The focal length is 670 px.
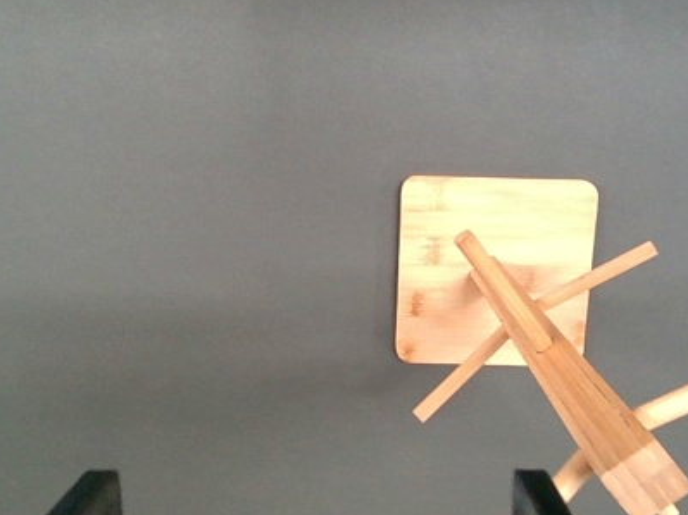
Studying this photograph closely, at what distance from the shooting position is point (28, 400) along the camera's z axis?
602mm

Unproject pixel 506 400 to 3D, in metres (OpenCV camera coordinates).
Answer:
(0.143, 0.126, 0.587)

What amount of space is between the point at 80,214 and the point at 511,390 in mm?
403

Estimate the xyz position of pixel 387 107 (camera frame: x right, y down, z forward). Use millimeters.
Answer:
(35, -122, 544)

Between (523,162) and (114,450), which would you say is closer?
(523,162)

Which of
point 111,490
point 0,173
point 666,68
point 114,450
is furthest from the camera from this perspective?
point 114,450

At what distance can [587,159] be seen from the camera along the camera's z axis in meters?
0.55

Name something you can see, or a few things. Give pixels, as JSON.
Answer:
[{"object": "wooden rack", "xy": [497, 264]}]

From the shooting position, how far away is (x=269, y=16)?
1.753 feet

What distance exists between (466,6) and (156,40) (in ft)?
0.82

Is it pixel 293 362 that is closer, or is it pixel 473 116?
pixel 473 116

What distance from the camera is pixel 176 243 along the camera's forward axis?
57.1cm

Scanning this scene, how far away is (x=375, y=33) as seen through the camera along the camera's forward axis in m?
0.53

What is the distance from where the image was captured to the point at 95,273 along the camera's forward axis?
0.58 meters

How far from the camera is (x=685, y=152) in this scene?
54.3 centimetres

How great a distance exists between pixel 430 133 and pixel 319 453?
0.981 feet

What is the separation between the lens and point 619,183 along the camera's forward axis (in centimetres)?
54.9

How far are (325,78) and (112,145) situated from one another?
0.609ft
